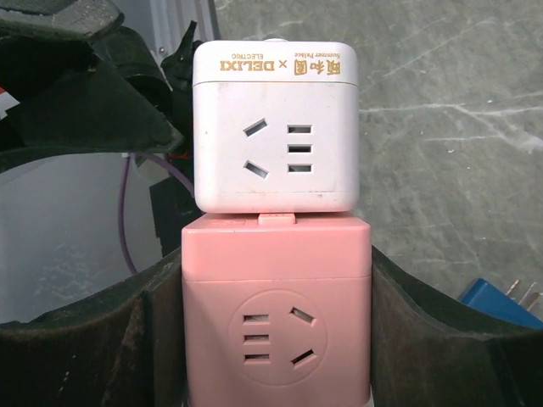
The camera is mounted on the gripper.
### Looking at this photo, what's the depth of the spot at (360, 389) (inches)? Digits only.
4.4

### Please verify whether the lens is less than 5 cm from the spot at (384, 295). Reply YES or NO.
NO

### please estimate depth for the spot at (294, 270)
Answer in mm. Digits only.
111

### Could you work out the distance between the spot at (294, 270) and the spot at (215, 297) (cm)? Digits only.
2.5

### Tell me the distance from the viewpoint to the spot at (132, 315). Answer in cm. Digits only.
8.6

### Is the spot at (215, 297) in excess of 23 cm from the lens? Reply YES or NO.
NO

